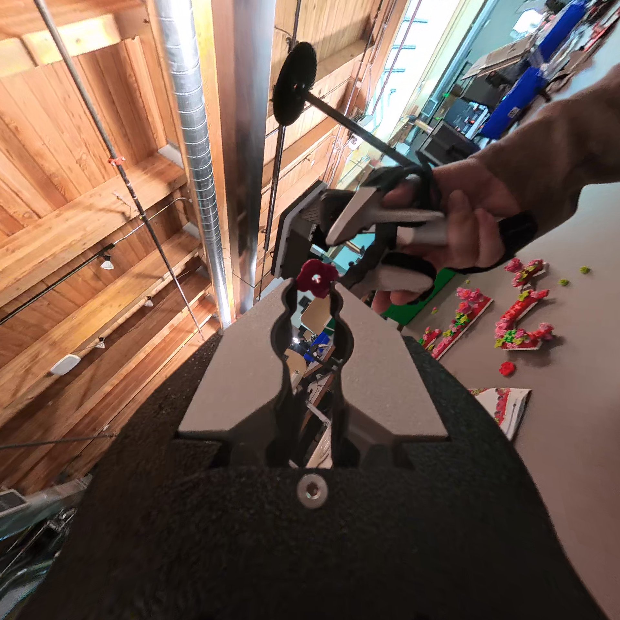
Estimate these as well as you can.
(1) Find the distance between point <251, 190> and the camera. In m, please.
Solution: Depth: 3.01 metres.
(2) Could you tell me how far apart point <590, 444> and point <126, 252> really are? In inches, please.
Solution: Around 161 inches.
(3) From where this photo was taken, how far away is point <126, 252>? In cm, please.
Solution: Maybe 330 centimetres.
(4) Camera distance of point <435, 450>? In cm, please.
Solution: Maybe 6 centimetres.
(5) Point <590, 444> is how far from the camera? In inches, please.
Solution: Estimated at 7 inches.
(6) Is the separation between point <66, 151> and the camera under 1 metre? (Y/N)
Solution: N
